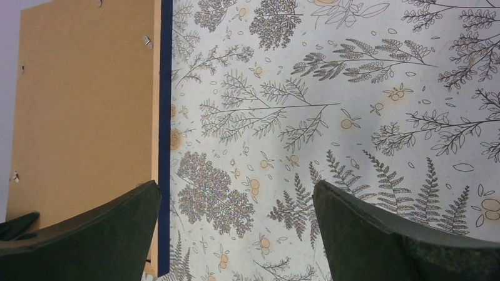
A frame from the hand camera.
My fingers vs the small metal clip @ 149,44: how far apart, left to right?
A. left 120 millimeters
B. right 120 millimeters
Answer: A
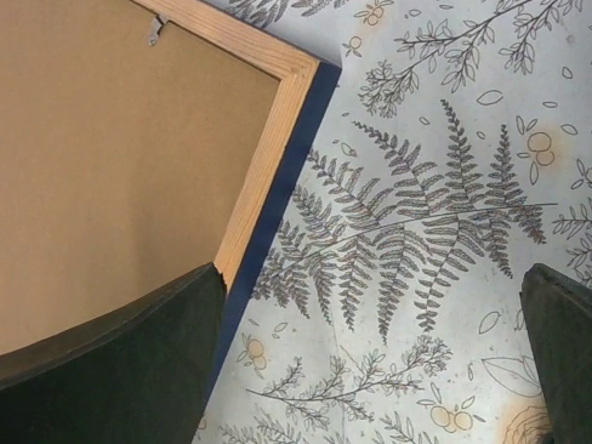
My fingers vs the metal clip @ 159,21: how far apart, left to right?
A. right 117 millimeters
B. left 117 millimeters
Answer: B
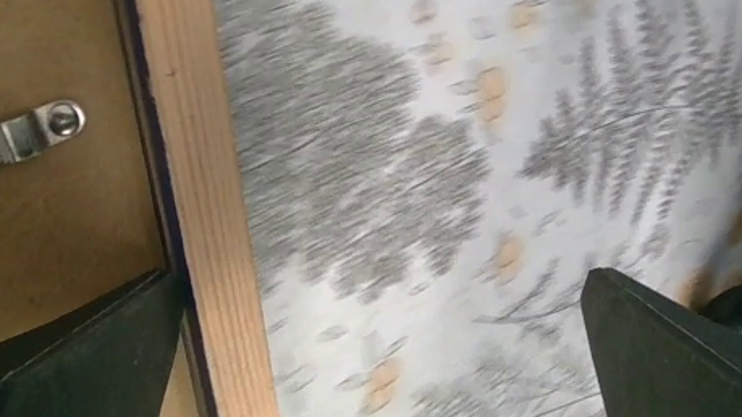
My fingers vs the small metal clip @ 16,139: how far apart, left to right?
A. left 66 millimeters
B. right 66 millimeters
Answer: A
